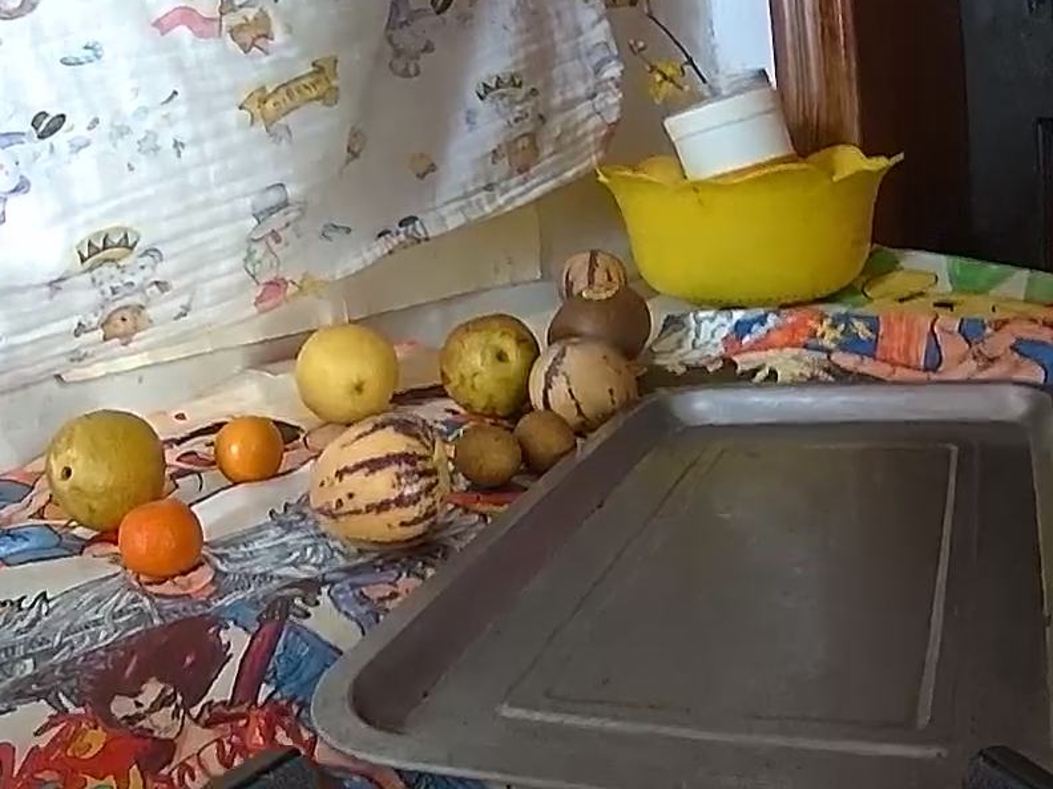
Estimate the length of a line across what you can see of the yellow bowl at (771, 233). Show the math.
Physical span ≈ 16.9 cm
Edge pixels: (629, 236), (871, 222)
Span in pixels = √((871 - 629)² + (236 - 222)²) = 242 px
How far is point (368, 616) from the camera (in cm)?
30.1
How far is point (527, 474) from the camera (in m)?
0.425
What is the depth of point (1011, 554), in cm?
30.7
